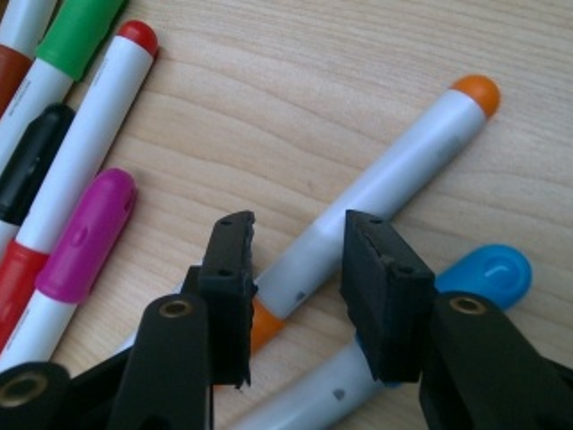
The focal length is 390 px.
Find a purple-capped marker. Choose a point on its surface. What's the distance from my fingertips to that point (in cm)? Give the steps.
Where the fingertips would meet: at (295, 237), depth ≈ 11.2 cm
Purple-capped marker: at (65, 278), depth ≈ 12.7 cm
Forward = object depth - fingertip depth = 12.7 - 11.2 = 1.5 cm
Right of the fingertips ≈ -7.4 cm
Down from the fingertips ≈ 1.4 cm
Total distance = √(forward² + right² + down²) = √(1.5² + (-7.4)² + 1.4²) = 7.7 cm
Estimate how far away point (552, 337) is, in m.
0.10
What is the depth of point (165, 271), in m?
0.14
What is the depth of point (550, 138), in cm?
11.3
